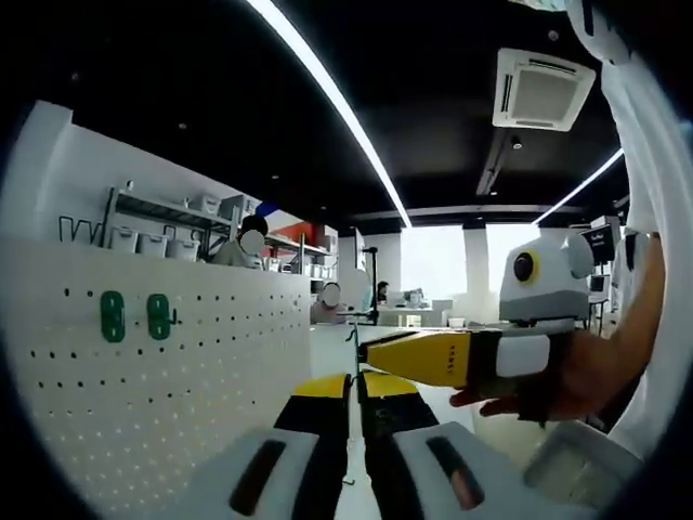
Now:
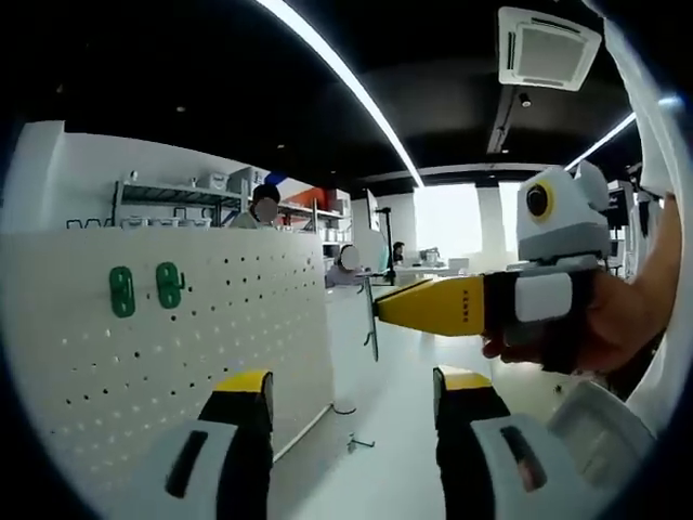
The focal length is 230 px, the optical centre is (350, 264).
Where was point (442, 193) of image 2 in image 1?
[429, 234]
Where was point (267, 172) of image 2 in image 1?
[259, 202]
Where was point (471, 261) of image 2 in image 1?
[455, 302]
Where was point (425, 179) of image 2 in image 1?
[413, 220]
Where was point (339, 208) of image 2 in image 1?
[326, 244]
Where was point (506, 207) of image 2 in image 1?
[492, 249]
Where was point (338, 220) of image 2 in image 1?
[324, 256]
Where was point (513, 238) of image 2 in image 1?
[498, 279]
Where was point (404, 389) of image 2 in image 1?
hidden
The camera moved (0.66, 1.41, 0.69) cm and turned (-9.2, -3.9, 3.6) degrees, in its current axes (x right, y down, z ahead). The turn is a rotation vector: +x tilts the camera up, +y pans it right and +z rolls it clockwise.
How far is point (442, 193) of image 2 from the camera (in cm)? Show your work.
In image 1: (429, 234)
Lens distortion: too large to triangulate
Depth by eye ≈ 489.1 cm
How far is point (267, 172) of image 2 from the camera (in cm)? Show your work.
In image 1: (259, 202)
Lens distortion: too large to triangulate
Depth by eye ≈ 359.9 cm
